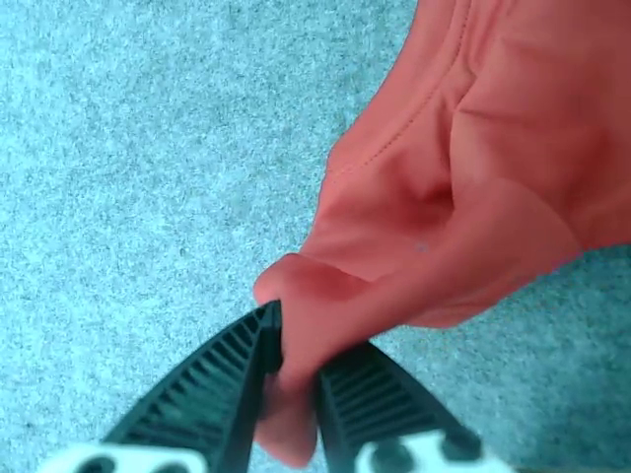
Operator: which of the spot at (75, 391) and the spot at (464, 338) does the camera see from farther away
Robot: the spot at (75, 391)
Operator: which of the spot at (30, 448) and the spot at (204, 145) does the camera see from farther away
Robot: the spot at (30, 448)
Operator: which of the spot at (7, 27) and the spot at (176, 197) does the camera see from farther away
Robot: the spot at (7, 27)
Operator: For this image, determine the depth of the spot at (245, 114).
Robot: 22.7 centimetres
